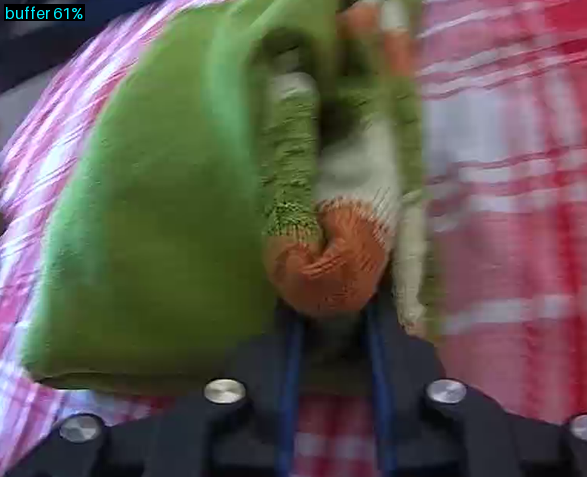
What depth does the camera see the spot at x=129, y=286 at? 0.161 m
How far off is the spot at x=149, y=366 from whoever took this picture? 0.159 m
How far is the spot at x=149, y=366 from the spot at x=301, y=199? 0.089 m
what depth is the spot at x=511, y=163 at 0.146 m
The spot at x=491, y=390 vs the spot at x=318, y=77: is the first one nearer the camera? yes
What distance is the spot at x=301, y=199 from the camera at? 0.113 m
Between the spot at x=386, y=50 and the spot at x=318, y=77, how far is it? 0.035 m
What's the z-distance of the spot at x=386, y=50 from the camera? 0.164 m
